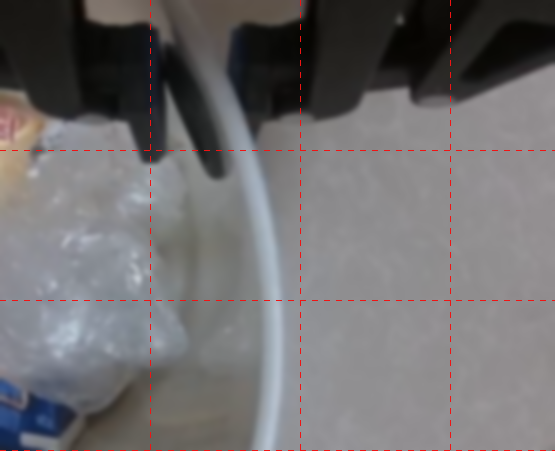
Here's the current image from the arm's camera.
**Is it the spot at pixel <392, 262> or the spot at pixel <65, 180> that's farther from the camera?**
spot at pixel <392, 262>

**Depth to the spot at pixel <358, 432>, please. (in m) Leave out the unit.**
0.401

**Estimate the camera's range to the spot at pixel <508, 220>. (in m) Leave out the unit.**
0.406

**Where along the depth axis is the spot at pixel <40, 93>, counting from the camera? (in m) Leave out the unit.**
0.095

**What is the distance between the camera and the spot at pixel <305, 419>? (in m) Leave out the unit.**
0.398

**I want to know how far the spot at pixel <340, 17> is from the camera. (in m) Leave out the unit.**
0.078

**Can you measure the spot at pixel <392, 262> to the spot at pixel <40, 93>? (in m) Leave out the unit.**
0.326

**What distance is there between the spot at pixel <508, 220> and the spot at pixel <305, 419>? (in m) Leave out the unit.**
0.183

